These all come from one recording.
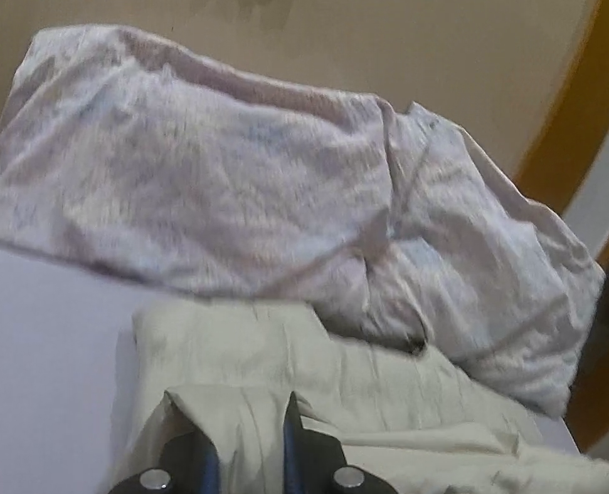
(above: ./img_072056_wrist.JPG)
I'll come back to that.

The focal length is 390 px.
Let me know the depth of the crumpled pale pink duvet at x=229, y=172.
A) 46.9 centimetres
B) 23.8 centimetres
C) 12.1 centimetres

A)

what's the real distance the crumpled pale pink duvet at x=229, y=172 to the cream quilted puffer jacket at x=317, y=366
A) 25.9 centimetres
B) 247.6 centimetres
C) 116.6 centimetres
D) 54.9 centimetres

A)

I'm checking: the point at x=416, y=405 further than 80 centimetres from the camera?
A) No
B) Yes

A)

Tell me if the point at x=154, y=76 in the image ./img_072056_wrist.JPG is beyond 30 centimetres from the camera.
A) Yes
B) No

A)

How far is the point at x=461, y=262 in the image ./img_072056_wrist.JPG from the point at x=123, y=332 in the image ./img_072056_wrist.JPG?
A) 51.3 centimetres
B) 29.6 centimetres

A)

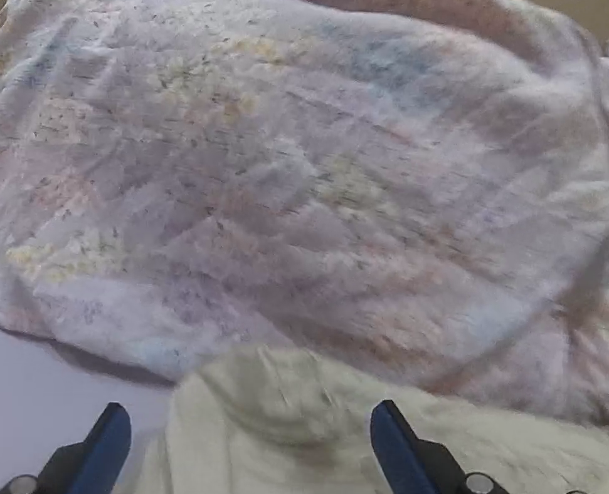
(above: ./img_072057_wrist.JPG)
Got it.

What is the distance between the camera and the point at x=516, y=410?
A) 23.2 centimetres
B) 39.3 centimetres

A)

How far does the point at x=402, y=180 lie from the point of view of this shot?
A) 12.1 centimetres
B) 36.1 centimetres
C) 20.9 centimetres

C)

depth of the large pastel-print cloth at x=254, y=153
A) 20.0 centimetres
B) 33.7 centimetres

A)

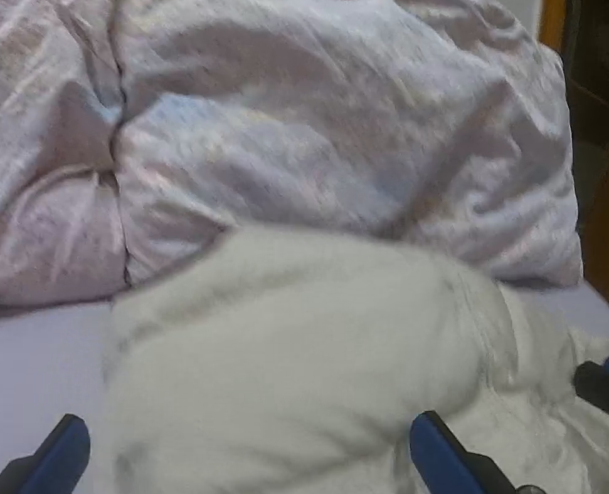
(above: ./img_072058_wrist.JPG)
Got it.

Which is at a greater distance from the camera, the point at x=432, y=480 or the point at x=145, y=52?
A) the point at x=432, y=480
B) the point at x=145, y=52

B)

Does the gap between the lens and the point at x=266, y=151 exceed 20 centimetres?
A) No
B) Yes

B)

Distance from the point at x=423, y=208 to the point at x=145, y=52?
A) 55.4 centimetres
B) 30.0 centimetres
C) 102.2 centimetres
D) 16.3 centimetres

B)

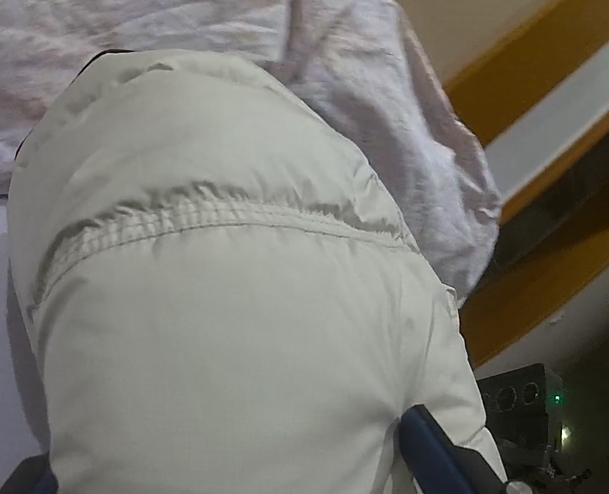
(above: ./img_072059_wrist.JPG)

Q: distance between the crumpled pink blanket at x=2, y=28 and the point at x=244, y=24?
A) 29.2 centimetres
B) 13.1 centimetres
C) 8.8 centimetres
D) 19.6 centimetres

D)

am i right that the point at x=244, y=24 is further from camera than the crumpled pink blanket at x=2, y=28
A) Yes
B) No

A)

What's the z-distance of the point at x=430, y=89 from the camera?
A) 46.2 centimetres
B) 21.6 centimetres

A)

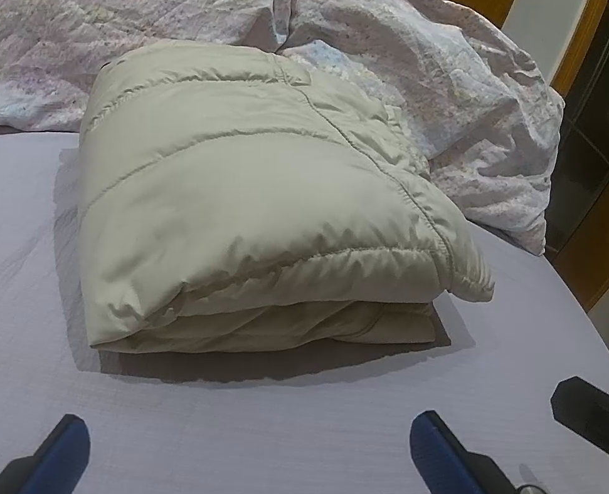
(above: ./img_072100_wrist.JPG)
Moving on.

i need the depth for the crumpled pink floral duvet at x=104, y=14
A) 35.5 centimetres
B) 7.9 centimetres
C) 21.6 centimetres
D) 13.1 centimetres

A)

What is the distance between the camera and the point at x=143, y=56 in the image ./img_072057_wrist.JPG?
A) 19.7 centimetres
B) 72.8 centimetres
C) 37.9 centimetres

A)

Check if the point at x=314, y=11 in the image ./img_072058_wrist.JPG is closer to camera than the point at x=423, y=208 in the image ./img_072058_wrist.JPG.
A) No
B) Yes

B)

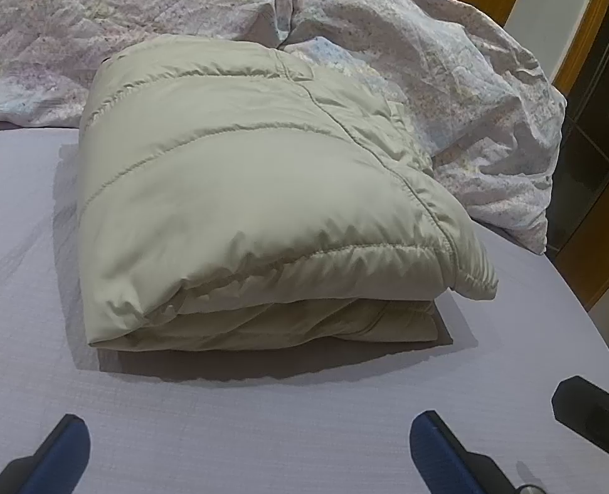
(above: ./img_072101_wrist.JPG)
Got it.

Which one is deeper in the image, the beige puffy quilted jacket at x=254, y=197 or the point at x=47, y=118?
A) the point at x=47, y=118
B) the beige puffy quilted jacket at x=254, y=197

A)

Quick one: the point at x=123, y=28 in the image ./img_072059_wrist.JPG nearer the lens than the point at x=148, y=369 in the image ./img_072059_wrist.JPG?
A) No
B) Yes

A)

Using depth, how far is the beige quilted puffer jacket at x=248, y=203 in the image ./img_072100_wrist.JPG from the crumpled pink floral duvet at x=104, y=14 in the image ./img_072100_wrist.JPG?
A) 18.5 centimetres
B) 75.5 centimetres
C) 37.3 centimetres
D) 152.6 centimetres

C)

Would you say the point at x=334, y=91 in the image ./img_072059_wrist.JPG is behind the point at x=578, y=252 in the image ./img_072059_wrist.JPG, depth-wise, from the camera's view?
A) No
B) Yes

A)

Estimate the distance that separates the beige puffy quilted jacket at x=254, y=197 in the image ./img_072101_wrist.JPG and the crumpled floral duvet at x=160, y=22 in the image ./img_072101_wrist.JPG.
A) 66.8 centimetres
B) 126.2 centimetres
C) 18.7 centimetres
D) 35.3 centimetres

D)

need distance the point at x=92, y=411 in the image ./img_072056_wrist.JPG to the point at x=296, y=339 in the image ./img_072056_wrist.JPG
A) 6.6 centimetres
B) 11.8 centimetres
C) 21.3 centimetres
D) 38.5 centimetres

C)

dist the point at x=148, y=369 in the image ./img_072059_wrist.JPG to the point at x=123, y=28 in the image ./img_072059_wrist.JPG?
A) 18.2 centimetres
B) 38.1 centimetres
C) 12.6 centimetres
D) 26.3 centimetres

D)

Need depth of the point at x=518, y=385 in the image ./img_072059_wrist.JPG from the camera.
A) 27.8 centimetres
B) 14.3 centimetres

A)

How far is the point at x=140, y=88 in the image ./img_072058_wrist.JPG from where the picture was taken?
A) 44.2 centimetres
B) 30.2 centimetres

B)

